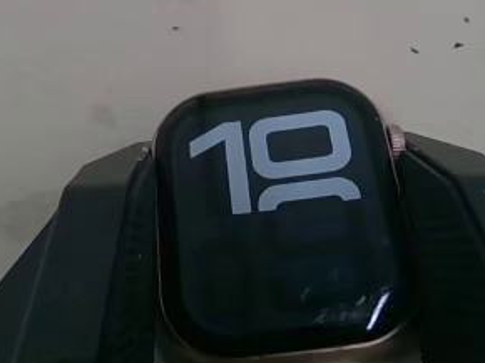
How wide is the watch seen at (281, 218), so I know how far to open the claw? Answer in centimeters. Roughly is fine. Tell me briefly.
From the image, the width of the watch seen at (281, 218) is estimated at 3 centimetres.

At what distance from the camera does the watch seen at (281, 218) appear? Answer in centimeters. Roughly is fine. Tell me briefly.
From the viewpoint of this photo, the watch seen at (281, 218) is 9 centimetres away.

